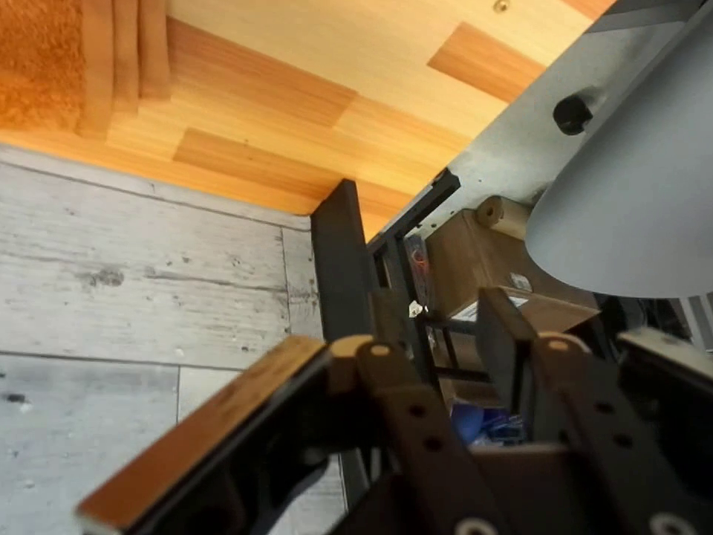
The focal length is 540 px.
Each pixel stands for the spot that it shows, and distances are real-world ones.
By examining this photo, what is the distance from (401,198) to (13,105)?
22.2cm

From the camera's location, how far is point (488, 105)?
30.9cm

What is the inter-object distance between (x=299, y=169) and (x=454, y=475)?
0.886 ft

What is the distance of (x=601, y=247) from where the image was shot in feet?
2.035

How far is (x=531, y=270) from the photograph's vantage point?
1.326 metres

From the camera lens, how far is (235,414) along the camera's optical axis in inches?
4.28

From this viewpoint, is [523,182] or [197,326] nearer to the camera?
[197,326]

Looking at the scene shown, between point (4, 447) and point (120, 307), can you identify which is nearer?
point (4, 447)

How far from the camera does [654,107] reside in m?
0.479

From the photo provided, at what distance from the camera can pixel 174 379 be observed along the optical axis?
27.1 centimetres

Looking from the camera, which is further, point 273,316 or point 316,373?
point 273,316

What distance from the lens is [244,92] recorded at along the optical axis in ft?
0.914

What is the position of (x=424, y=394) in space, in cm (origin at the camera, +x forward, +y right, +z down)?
(10.2, 1.3, 2.4)

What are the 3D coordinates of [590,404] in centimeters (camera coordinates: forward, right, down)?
(10.1, 4.3, 2.5)

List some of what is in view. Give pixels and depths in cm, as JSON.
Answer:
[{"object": "black post", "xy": [345, 259], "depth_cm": 32.6}, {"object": "wood-look panel", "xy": [80, 275], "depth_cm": 27.2}]

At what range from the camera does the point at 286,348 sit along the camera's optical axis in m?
0.129

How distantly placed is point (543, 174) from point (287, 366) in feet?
4.195

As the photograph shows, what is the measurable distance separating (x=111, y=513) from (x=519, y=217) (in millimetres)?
1344
